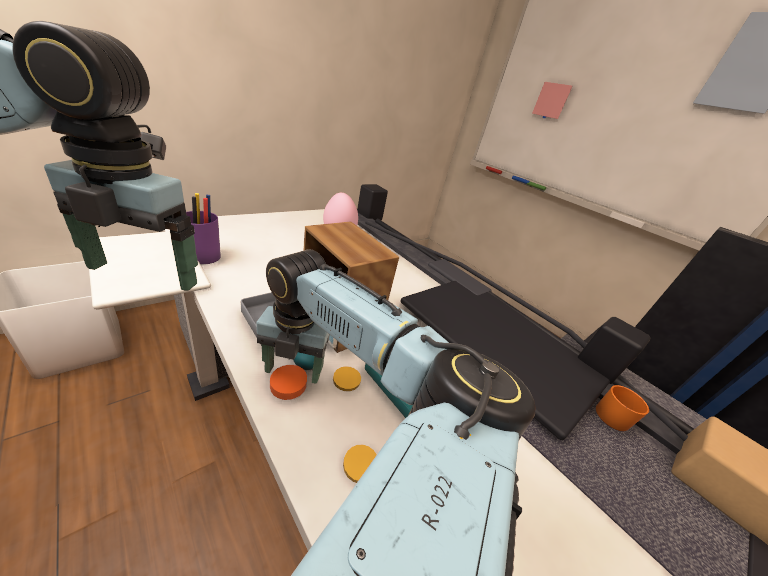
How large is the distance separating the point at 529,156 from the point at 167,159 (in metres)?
2.18

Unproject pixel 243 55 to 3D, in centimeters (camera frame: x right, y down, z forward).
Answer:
(-65.7, -108.7, 143.2)

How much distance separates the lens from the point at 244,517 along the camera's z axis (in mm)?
1027

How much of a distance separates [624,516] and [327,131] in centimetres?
205.0

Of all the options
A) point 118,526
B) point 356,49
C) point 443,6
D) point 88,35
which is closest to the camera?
point 88,35

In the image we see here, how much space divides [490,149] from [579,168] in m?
0.66

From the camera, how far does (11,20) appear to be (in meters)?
1.01

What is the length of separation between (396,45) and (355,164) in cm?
72.2

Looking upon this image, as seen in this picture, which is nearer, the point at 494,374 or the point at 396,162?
the point at 494,374

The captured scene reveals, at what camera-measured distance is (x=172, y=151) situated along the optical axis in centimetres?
145.9

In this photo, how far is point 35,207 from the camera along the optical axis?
50.28 inches

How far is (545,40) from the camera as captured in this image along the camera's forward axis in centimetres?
191.7

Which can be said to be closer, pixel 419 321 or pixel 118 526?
pixel 419 321

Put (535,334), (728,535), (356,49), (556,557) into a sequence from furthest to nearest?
1. (356,49)
2. (535,334)
3. (728,535)
4. (556,557)

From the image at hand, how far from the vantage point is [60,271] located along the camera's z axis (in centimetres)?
135.6

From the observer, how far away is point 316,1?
1494 millimetres

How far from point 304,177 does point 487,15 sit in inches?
68.08

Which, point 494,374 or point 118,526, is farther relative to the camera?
point 118,526

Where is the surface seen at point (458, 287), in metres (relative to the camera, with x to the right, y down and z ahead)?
(0.233, -0.002, 0.959)

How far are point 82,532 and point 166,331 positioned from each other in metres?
0.89

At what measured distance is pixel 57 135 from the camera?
120.9 cm

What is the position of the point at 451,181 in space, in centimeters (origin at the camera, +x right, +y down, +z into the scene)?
(60.5, -95.5, 274.6)

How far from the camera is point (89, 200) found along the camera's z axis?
0.30 m
